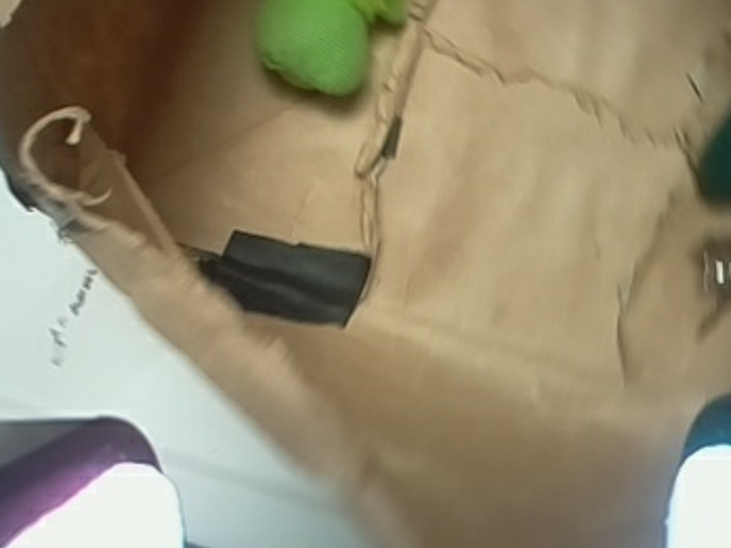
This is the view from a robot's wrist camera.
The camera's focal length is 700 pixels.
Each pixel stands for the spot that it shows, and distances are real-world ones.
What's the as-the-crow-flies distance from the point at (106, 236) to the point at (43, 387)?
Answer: Roughly 16.2 centimeters in a straight line.
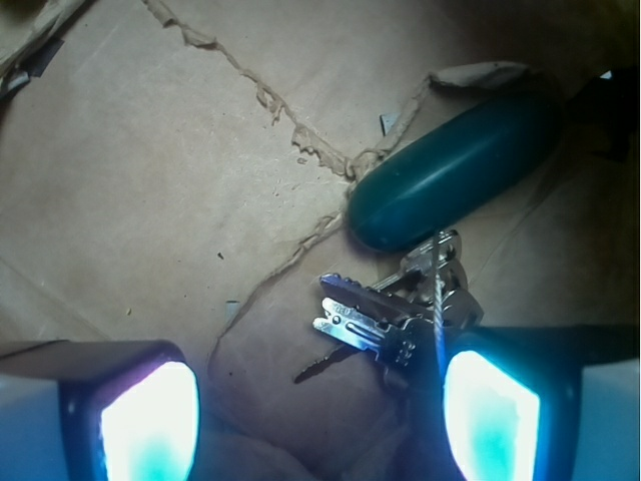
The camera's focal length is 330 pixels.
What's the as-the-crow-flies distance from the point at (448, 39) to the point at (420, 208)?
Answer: Roughly 6.8 centimeters in a straight line.
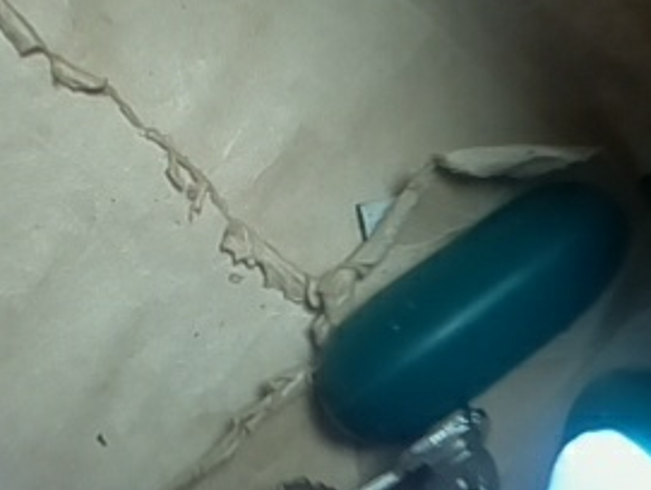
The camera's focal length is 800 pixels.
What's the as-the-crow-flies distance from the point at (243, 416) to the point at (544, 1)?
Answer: Roughly 11.1 centimeters in a straight line.
